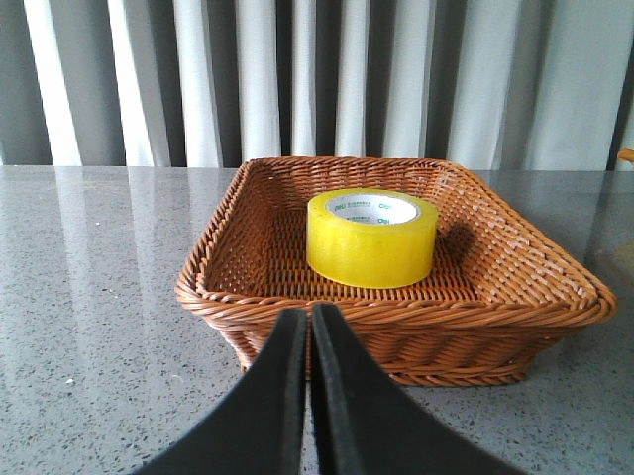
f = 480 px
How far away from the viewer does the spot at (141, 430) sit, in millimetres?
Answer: Around 261 millimetres
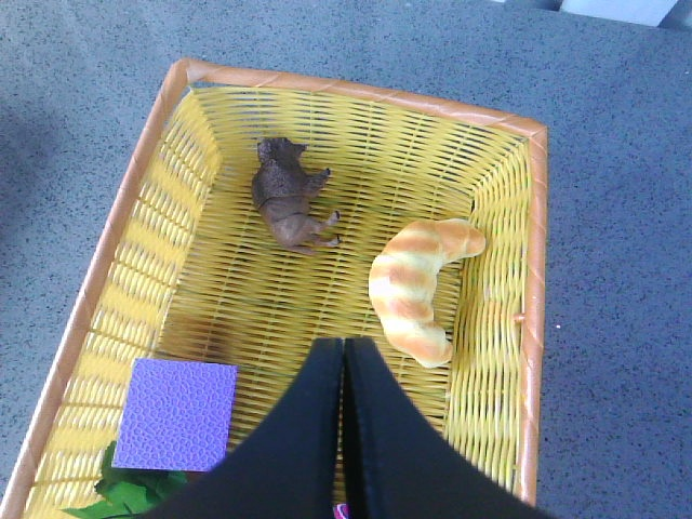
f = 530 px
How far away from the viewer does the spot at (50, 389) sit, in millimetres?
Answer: Around 309 millimetres
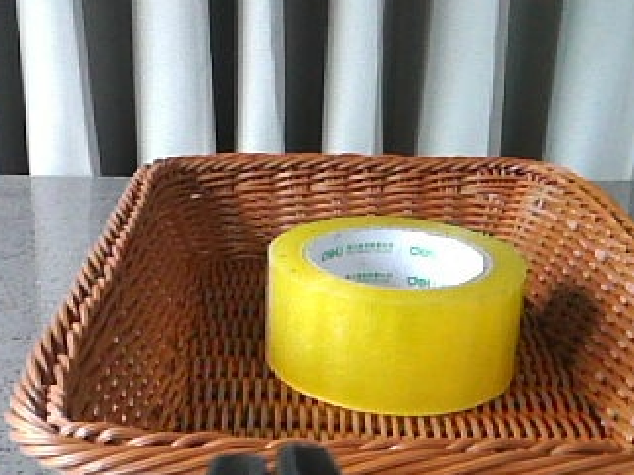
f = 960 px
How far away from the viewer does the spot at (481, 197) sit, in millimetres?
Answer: Around 559 millimetres
